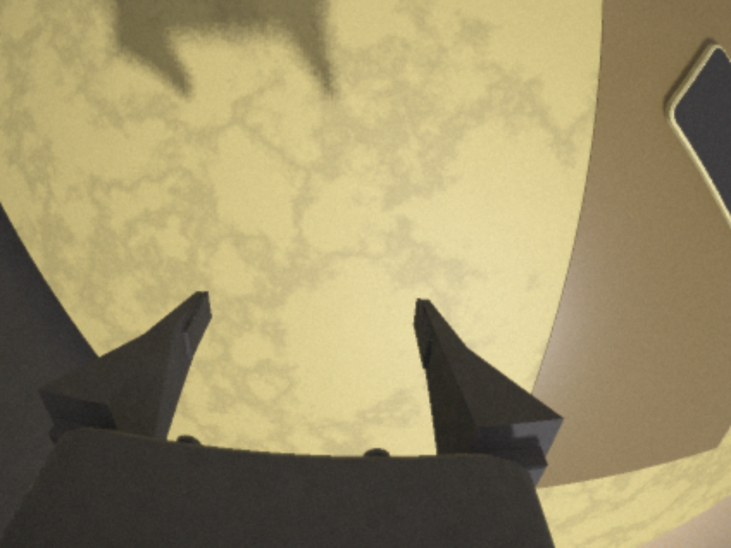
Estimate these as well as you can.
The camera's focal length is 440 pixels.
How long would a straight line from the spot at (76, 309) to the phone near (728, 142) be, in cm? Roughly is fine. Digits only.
47
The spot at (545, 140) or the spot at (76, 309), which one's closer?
spot at (545, 140)
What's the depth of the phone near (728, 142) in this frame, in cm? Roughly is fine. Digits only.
21
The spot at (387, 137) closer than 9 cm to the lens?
nope
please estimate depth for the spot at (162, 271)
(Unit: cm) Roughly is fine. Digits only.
25
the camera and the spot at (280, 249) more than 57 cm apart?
nope
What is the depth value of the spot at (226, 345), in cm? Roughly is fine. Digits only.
28
